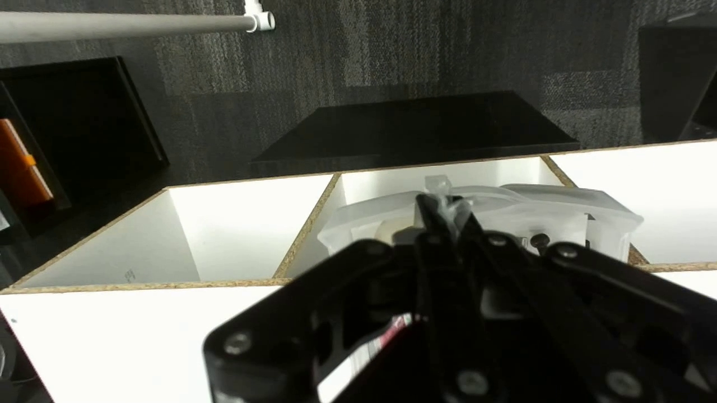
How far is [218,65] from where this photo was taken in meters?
1.087

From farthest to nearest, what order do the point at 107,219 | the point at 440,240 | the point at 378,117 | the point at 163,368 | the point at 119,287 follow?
1. the point at 107,219
2. the point at 378,117
3. the point at 163,368
4. the point at 119,287
5. the point at 440,240

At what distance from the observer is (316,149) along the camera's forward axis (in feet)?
2.294

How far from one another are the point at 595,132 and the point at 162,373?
1.044m

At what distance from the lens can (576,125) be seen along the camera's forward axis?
101.4 centimetres

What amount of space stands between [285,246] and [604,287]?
617mm

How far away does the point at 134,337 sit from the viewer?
0.415 meters

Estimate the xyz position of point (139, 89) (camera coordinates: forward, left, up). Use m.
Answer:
(1.148, 0.615, 0.318)

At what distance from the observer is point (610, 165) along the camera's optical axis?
22.30 inches

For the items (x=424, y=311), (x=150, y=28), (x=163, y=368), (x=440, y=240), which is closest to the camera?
(x=424, y=311)

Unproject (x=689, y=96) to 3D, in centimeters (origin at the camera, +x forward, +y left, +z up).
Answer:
(78.9, -63.2, 20.6)

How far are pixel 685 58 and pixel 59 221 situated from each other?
131.2 centimetres

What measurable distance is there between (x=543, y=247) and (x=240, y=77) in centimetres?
101.6

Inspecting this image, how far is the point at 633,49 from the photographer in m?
0.931

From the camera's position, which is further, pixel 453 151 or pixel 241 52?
pixel 241 52

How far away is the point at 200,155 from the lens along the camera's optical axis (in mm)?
1202

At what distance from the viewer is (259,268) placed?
720 mm

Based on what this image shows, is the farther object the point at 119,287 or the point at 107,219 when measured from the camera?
the point at 107,219

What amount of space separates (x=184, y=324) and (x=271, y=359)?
358 mm

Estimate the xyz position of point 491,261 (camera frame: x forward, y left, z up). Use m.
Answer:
(0.116, -0.037, -0.016)

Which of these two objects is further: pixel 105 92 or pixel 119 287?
pixel 105 92

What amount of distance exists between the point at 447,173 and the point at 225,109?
2.487 ft

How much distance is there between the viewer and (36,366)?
1.500ft
